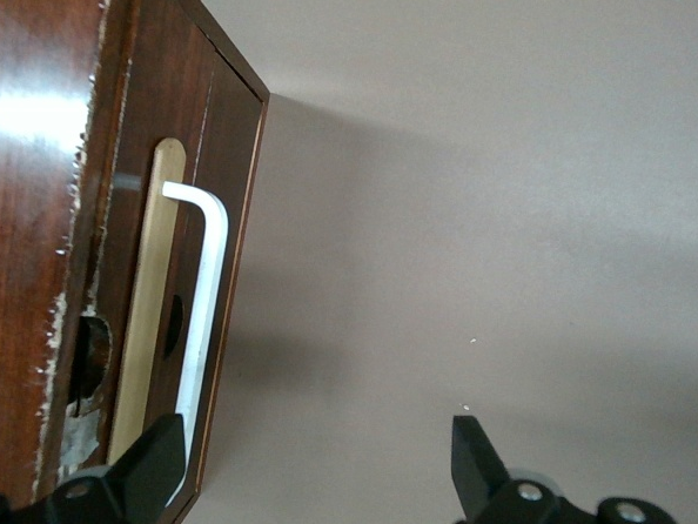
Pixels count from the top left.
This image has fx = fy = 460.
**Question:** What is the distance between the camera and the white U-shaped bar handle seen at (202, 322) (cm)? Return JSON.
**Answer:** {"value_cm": 22.0}

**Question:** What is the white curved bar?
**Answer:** A handle

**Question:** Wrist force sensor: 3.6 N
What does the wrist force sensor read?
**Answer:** The wrist force sensor reads 3.6 N.

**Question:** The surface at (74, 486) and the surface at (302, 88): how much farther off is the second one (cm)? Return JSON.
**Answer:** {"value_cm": 26.1}

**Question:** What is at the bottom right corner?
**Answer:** It is a black gripper finger with round metal screws.

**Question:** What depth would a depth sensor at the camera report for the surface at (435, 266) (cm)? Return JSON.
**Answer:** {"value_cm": 36.3}

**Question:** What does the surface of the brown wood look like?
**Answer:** It is dark and glossy with a visible wood grain.

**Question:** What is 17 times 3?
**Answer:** 51

